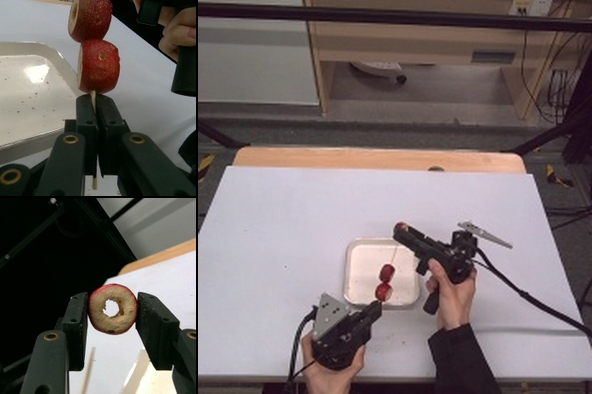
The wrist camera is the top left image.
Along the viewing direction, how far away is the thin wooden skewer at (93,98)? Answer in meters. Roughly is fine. I'd estimate 0.10 m.
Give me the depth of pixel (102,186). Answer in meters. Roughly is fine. I'd estimate 0.16 m.
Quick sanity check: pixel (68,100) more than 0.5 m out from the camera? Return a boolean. false
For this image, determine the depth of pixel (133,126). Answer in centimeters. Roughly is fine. 24 cm.
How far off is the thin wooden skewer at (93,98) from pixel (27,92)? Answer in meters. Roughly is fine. Somewhere around 0.13 m.
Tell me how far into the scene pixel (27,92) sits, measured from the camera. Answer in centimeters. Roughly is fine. It's 20 cm away.
